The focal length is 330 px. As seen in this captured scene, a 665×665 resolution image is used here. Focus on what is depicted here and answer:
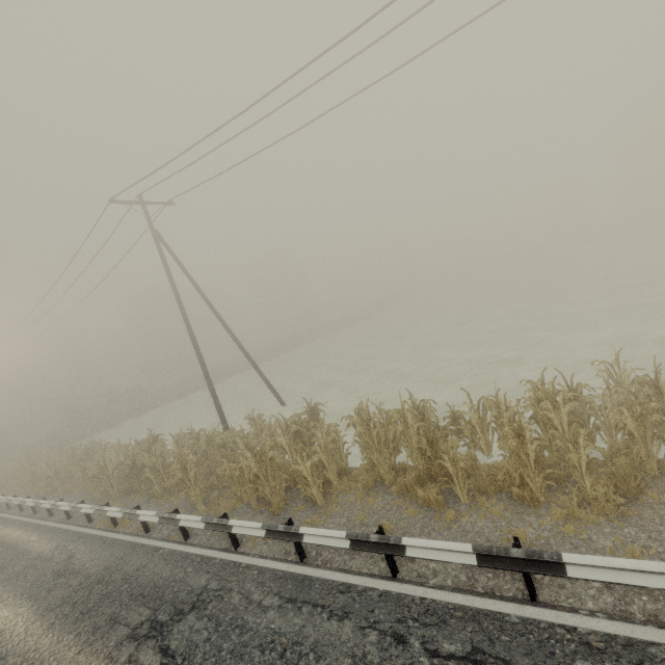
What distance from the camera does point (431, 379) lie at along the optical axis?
16.3 metres

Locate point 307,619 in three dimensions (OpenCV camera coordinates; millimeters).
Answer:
(-389, 4388, 5078)

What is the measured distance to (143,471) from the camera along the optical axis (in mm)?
12336

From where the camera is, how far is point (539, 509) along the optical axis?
5840 mm

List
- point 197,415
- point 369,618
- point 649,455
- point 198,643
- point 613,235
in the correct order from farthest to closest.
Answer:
point 613,235, point 197,415, point 649,455, point 198,643, point 369,618

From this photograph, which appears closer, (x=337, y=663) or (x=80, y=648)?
(x=337, y=663)

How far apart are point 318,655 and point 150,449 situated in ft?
33.9

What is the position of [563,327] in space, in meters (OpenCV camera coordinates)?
(11.99, -0.24, 17.25)

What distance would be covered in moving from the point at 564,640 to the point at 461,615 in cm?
115

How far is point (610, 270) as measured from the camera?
88.4 ft

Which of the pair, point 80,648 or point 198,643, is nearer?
point 198,643

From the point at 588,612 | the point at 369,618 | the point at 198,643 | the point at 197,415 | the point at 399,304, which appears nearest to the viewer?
the point at 588,612

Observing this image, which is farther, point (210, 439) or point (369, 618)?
point (210, 439)

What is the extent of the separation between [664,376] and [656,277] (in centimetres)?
1580

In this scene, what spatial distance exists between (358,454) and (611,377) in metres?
7.36

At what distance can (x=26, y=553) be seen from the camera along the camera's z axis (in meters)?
10.9

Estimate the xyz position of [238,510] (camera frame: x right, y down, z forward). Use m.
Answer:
(-2.64, 5.00, 9.32)

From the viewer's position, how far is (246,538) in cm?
784

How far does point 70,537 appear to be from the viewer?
10977 mm
